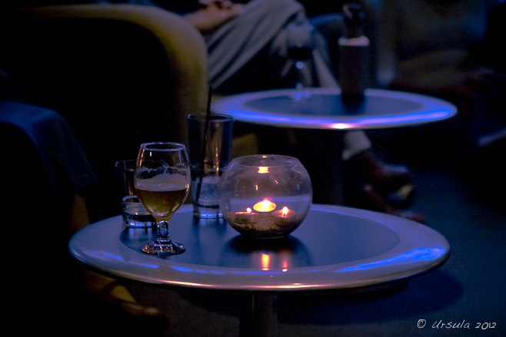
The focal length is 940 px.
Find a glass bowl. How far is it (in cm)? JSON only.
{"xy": [265, 195], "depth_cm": 130.3}
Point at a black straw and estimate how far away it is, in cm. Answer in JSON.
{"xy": [204, 145], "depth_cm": 141.3}
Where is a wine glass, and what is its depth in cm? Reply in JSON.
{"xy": [162, 189], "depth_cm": 127.9}
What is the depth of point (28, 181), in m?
1.868
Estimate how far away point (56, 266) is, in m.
1.927
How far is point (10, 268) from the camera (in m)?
1.886
